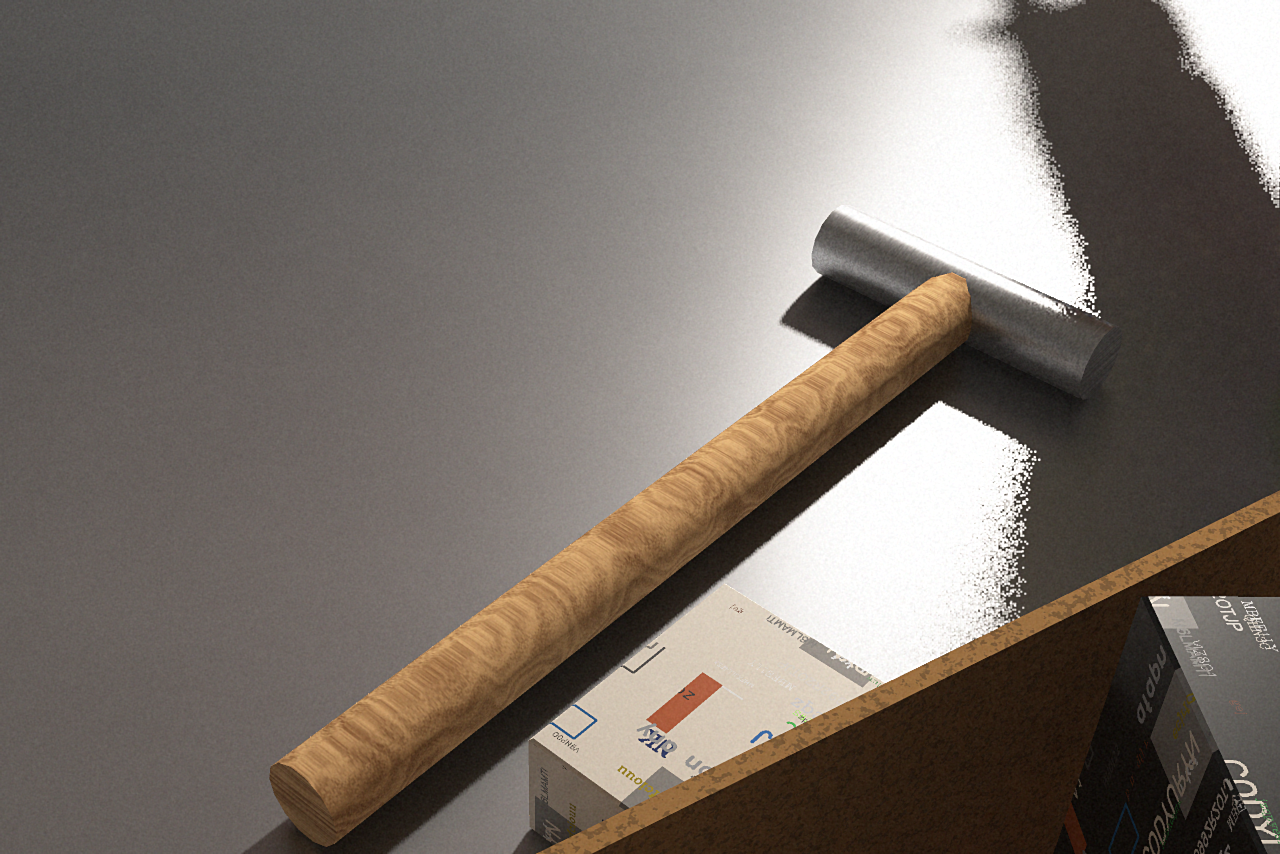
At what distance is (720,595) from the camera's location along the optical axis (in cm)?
47.5

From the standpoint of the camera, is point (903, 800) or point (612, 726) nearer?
point (903, 800)

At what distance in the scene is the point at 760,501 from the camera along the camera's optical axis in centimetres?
54.2

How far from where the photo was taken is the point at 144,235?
0.66 meters

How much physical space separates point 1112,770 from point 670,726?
0.467ft

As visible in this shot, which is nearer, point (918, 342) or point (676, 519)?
point (676, 519)

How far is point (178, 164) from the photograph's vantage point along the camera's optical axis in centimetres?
70.2

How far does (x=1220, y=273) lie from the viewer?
666 millimetres

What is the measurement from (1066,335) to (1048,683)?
24.9 cm

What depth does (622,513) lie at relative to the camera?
20.24 inches

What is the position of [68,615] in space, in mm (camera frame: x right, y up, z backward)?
(-163, -54, -509)

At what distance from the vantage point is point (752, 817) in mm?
326

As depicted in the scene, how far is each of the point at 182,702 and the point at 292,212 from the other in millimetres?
248

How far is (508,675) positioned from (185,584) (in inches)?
4.37

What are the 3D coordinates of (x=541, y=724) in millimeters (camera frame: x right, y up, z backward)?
(-27, -80, -483)

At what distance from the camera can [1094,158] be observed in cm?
72.9

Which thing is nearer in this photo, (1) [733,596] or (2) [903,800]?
(2) [903,800]

